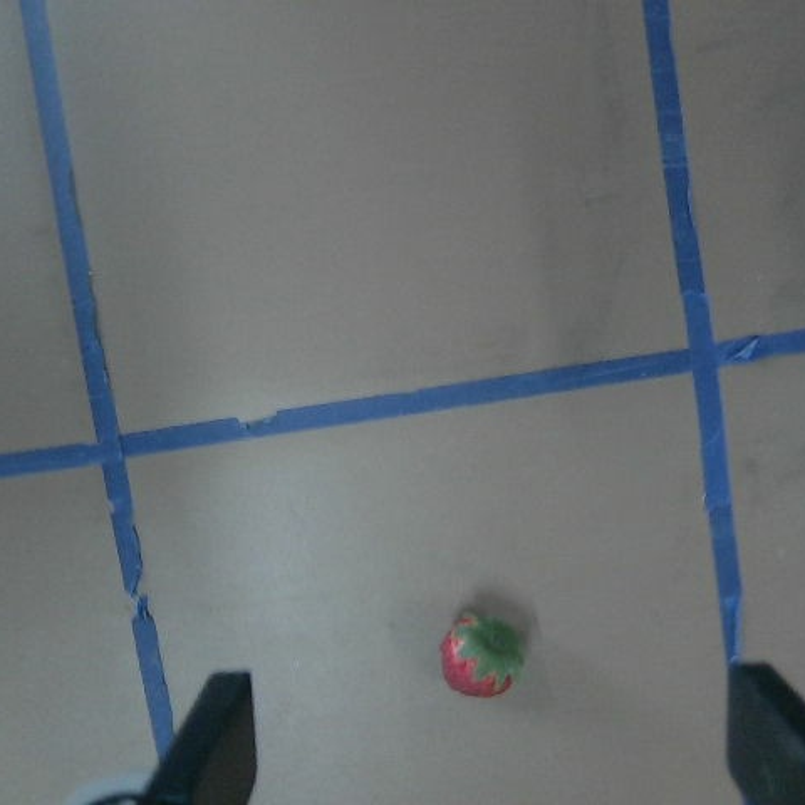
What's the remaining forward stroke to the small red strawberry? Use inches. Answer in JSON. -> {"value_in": 5.6}
